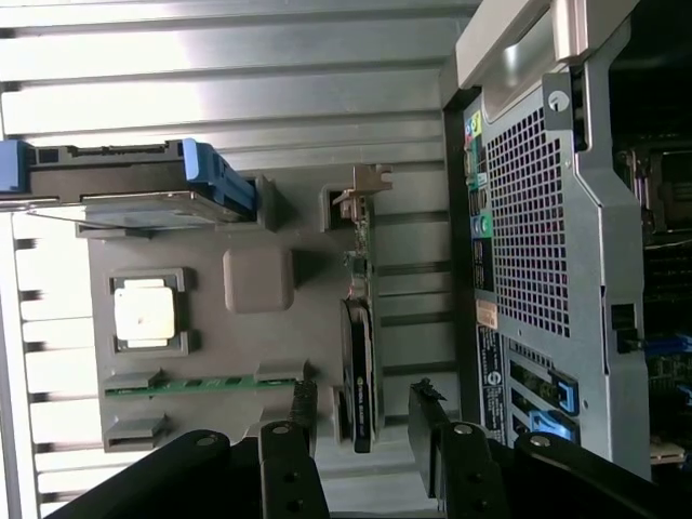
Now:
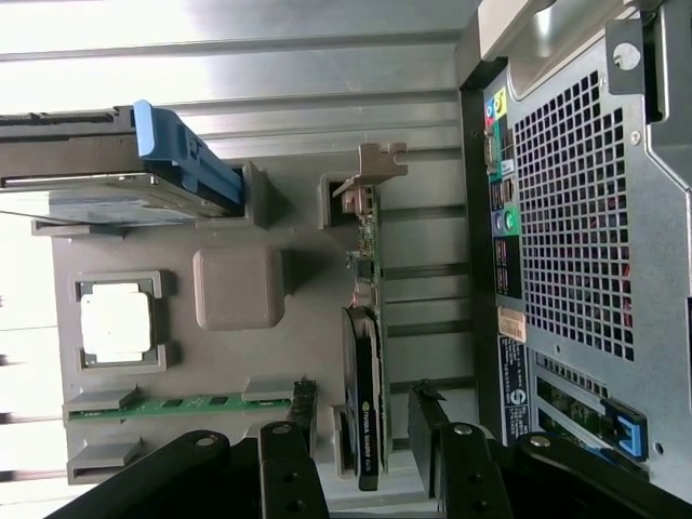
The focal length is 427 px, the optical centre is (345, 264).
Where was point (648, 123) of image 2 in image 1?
[576, 152]
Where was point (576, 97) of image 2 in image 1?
[530, 126]
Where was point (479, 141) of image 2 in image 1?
[460, 155]
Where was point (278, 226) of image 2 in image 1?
[285, 229]
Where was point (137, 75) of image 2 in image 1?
[162, 97]
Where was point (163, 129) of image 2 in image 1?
[204, 158]
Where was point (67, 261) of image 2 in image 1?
[102, 259]
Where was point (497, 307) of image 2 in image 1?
[476, 300]
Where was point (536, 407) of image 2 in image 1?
[510, 387]
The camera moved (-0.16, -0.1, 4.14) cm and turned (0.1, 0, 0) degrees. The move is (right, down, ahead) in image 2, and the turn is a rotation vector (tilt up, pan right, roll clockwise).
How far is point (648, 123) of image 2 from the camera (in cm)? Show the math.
Same point in image 1: (576, 152)
Lens distortion: small
With the camera's turn undone = (576, 152) rotated by (-0.1, 0, 0) degrees = (576, 153)
Parallax in x = 576 − 648 = -72 px
Pixels from centre = 576 − 345 = 231 px
Depth = (focal length × move right − pixels from centre × move ahead) ÷ parallax = (427 × (-0.16) − 231 × 4.14) ÷ (-72) = (-68.32 − 956.34) ÷ (-72) = -1024.66 ÷ (-72) = 14.2 cm
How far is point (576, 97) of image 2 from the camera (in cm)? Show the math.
Same point in image 1: (530, 126)
Lens distortion: small
With the camera's turn undone = (530, 126) rotated by (-0.1, 0, 0) degrees = (530, 127)
Parallax in x = 530 − 576 = -46 px
Pixels from centre = 530 − 345 = 185 px
Depth = (focal length × move right − pixels from centre × move ahead) ÷ parallax = (427 × (-0.16) − 185 × 4.14) ÷ (-46) = (-68.32 − 765.9) ÷ (-46) = -834.22 ÷ (-46) = 18.1 cm
